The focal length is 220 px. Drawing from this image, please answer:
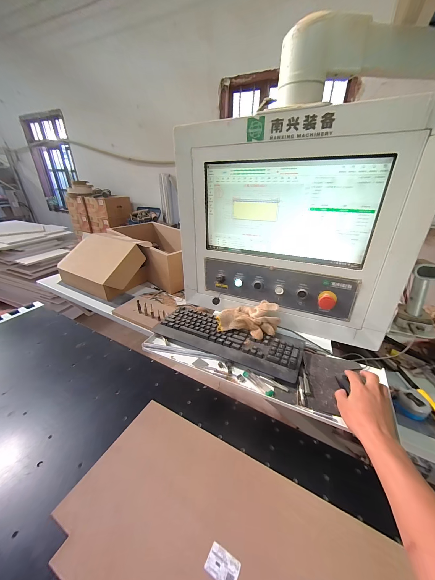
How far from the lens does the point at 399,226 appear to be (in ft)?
1.550

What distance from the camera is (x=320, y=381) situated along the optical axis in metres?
0.540

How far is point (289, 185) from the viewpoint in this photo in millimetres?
543

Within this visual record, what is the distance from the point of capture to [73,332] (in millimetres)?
1052

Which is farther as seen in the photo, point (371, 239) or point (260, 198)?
point (260, 198)

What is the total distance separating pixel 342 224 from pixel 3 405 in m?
1.191

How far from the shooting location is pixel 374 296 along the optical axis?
0.547 meters

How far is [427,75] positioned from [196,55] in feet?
7.272

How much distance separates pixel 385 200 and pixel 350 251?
12.7cm

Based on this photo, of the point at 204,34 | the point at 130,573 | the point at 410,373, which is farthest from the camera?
the point at 204,34

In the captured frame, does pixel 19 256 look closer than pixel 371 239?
No

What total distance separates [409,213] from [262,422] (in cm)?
66.8

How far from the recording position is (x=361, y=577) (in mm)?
410

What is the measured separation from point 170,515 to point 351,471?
0.463m

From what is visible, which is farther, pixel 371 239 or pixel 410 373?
pixel 410 373

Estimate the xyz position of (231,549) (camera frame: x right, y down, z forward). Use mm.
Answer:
(29, 530, 446)

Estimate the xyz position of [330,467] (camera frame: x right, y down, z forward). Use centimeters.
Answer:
(30.0, 46.9, 57.7)

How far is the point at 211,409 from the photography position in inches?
28.28

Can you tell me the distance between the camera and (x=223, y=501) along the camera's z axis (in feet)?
1.663

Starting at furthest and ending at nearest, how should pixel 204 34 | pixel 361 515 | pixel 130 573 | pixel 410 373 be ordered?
pixel 204 34 > pixel 410 373 > pixel 361 515 > pixel 130 573

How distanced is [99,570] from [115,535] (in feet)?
0.158

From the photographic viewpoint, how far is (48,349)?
0.956 metres

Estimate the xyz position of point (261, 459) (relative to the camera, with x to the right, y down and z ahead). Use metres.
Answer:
(0.119, 0.455, 0.587)
